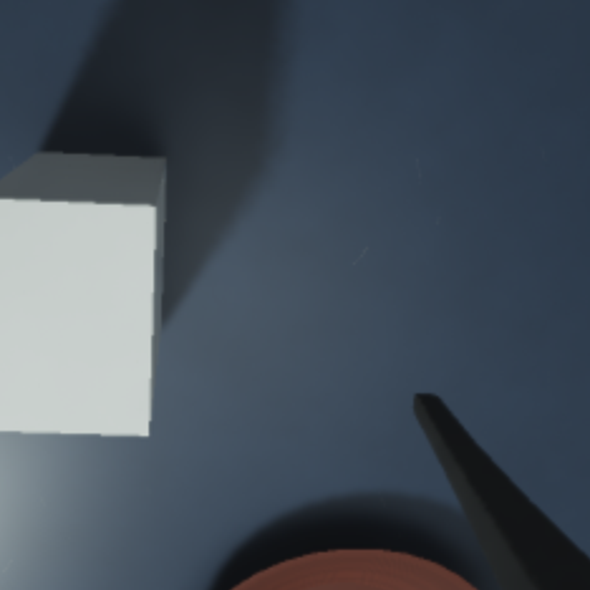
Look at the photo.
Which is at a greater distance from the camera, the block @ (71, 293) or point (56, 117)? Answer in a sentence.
Ranking the block @ (71, 293) and point (56, 117) by depth, the farther comes out as point (56, 117).
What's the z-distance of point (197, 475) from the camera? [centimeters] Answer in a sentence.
Point (197, 475) has a depth from the camera of 35.9 centimeters.
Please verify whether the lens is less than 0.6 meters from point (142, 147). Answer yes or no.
Yes
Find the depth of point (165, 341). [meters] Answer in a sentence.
The distance from the camera to point (165, 341) is 0.323 meters.
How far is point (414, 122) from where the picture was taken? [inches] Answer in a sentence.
The z-distance from the camera to point (414, 122) is 11.7 inches.
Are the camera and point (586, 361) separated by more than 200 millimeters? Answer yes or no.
Yes
